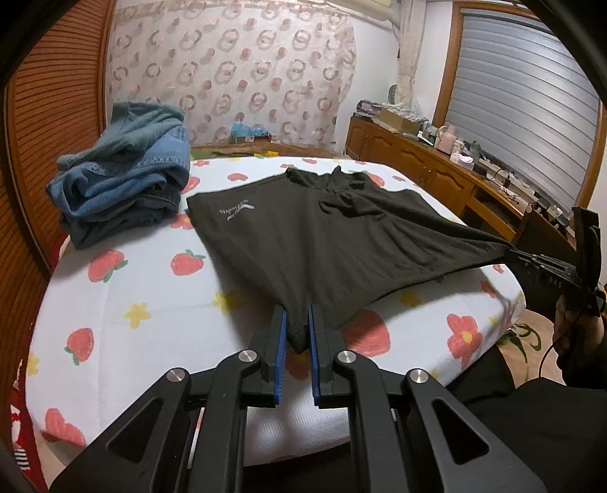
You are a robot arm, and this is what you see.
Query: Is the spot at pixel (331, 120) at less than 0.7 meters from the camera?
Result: nope
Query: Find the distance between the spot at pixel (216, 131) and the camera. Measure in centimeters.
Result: 160.2 centimeters
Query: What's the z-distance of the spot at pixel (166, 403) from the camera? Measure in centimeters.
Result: 5.1 centimeters
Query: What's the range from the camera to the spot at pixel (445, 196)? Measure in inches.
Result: 45.1 inches
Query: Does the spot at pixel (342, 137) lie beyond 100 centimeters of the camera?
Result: yep
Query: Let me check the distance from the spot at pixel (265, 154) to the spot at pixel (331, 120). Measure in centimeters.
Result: 99.7 centimeters
